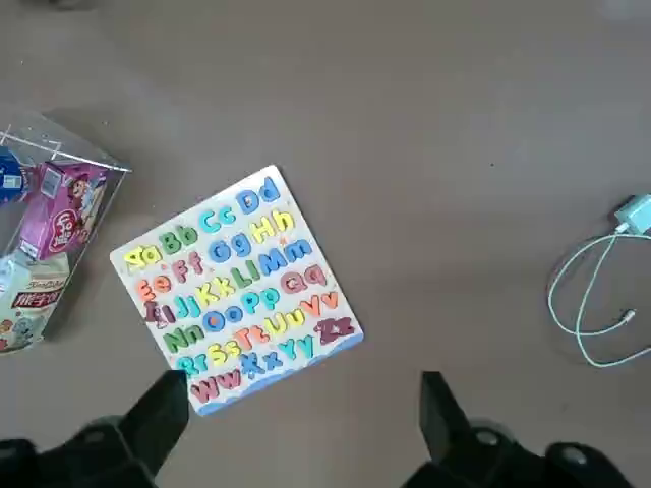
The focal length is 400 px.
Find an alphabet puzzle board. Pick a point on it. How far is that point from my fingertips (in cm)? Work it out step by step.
Where the fingertips would meet: at (306, 377), depth ≈ 15.6 cm
Alphabet puzzle board: at (237, 288), depth ≈ 60.8 cm
Ahead = object depth - fingertip depth = 60.8 - 15.6 = 45.2 cm
Right of the fingertips ≈ -13.0 cm
Down from the fingertips ≈ 0.9 cm
Total distance = √(ahead² + right² + down²) = √(45.2² + (-13.0)² + 0.9²) = 47.0 cm
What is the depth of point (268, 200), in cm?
59.4
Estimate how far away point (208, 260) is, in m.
0.606
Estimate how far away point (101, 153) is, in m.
0.588
